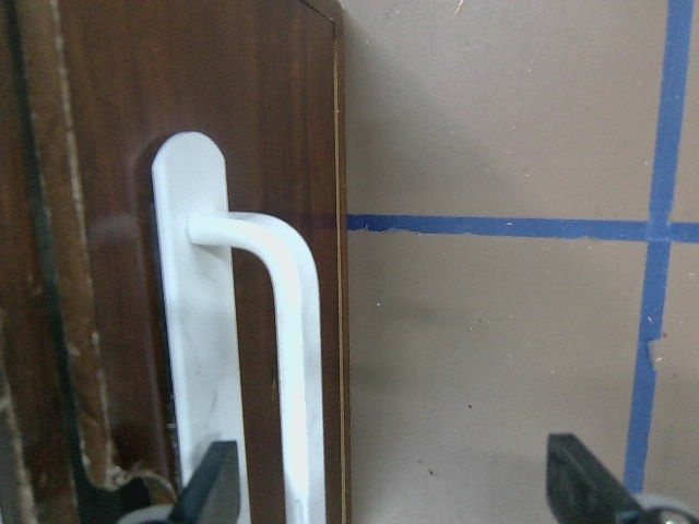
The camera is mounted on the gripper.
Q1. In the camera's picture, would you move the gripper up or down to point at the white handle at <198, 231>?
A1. up

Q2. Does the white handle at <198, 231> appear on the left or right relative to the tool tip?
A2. left

